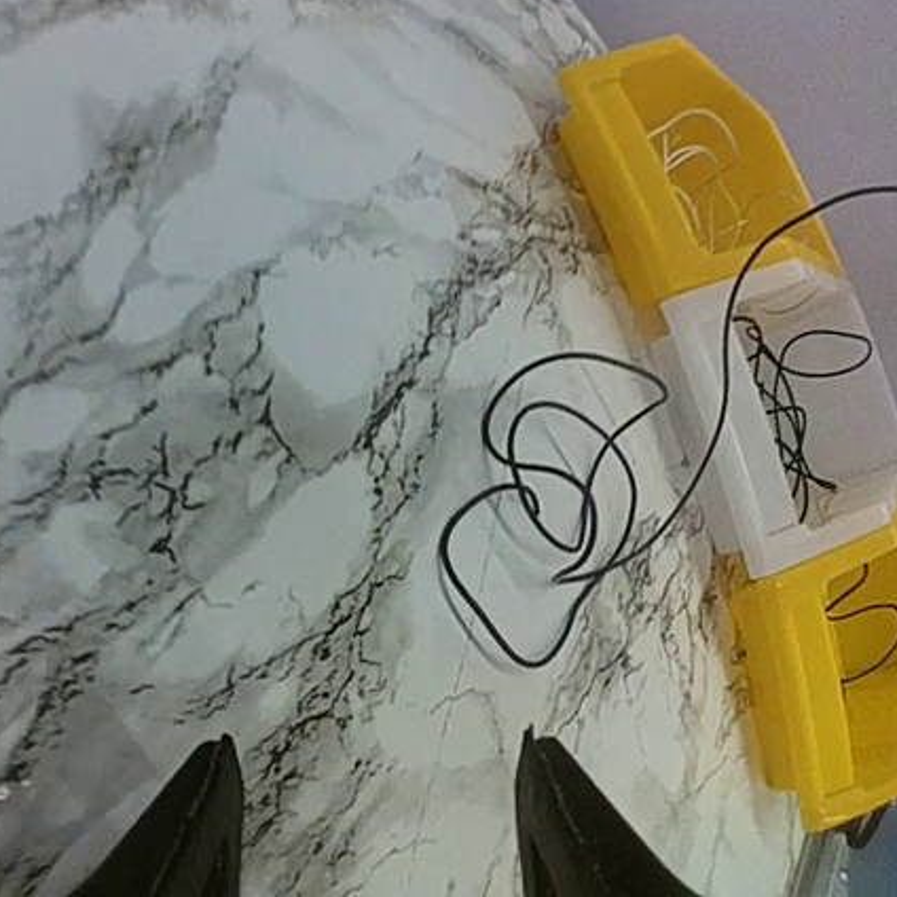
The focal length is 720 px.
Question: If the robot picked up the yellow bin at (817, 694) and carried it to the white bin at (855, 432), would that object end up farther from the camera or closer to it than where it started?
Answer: Farther

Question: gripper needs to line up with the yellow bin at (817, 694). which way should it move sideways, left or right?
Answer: Right

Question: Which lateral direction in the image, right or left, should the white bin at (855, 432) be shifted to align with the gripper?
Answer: Left

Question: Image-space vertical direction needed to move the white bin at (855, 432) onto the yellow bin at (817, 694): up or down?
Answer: Down

